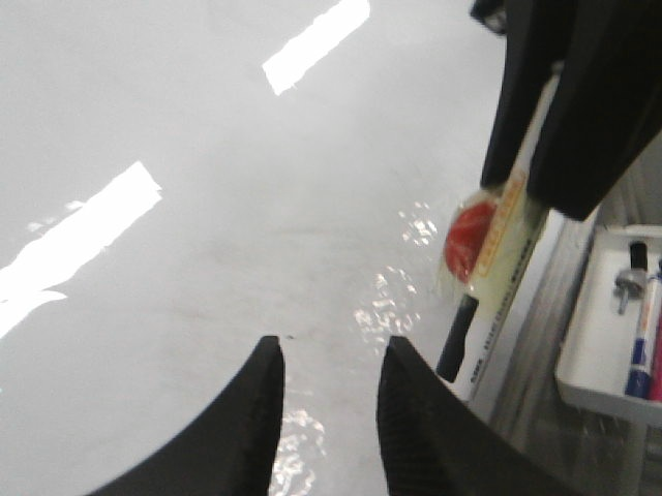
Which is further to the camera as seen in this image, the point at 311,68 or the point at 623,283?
the point at 623,283

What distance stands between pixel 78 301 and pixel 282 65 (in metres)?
0.20

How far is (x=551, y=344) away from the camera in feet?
0.91

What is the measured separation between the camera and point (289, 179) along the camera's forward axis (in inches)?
11.50

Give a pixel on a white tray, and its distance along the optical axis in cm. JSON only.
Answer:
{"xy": [594, 382], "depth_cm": 42.1}

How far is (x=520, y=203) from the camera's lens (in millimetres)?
159

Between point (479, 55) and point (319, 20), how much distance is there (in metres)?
0.14

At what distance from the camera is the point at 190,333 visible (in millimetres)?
228

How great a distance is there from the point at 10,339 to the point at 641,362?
438 mm

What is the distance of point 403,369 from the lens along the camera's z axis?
0.10 meters

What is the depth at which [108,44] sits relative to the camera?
30.3cm

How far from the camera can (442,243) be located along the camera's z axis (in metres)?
0.30

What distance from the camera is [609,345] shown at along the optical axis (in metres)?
0.45

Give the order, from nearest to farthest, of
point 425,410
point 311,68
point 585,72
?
point 425,410 < point 585,72 < point 311,68

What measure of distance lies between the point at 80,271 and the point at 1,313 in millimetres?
33

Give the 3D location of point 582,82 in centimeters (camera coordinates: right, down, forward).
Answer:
(6.9, -4.0, 14.2)

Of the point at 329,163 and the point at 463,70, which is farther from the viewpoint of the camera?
the point at 463,70

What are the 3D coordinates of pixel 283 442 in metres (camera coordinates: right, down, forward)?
(-0.020, 0.091, 0.216)
